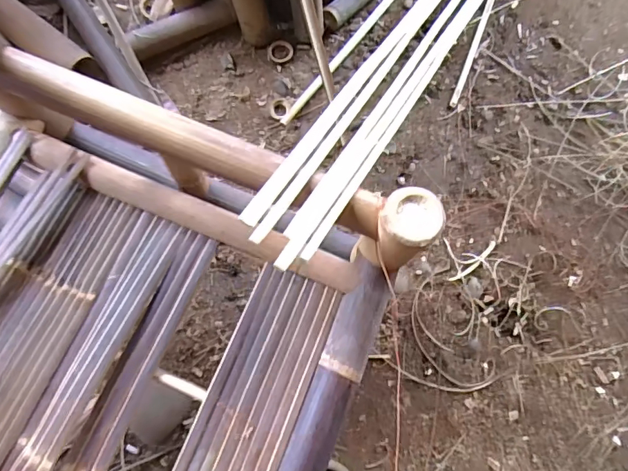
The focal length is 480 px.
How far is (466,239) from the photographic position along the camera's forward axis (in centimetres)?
111.7

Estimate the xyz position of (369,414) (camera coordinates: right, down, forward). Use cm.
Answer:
(11.5, 37.4, 101.1)

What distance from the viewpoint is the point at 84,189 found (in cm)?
75.3

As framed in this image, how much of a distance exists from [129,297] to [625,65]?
1287 millimetres

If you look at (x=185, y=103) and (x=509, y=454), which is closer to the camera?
(x=509, y=454)

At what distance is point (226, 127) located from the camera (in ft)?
3.739

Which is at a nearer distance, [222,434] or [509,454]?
[222,434]

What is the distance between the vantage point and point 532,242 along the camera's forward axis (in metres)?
1.123

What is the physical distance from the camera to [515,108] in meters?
1.204

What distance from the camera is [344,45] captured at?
3.907ft

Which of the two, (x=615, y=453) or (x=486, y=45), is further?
(x=486, y=45)

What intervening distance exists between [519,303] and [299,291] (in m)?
0.602

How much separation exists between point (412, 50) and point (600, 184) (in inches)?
24.06

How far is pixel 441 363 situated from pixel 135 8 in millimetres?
1104

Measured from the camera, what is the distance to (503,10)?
49.66 inches

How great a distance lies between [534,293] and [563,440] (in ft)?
1.017

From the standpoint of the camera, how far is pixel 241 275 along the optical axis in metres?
1.078

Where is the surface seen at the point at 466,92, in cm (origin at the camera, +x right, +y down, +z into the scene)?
(37.7, -35.3, 120.4)

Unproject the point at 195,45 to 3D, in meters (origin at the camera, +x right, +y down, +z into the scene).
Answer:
(-0.290, -0.463, 1.160)

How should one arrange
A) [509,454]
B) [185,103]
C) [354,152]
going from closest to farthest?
[354,152]
[509,454]
[185,103]

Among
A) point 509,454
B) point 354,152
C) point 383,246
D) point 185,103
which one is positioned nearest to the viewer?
point 383,246

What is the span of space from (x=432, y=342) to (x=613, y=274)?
0.455 meters

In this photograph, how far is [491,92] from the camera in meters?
1.208
